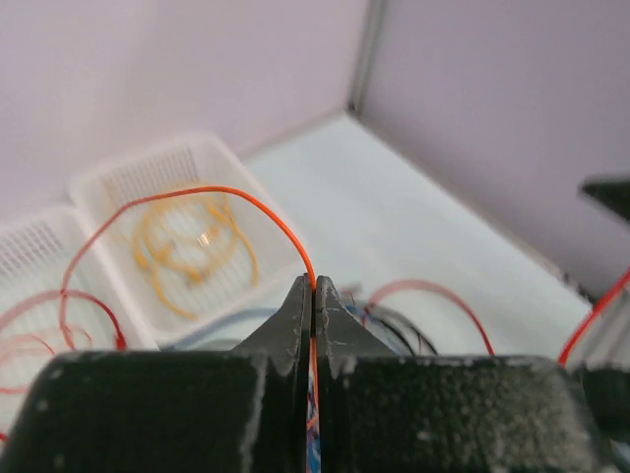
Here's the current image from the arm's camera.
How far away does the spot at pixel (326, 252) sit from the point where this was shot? Looks like 71.6 centimeters.
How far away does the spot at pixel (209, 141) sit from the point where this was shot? Looks like 71.1 centimeters.
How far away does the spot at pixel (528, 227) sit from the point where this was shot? Looks like 81.9 centimeters.
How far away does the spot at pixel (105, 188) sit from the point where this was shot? Looks like 65.3 centimeters.
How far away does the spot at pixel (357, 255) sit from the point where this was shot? Looks like 71.9 centimeters.
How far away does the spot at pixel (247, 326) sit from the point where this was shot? Looks like 61.5 centimeters.
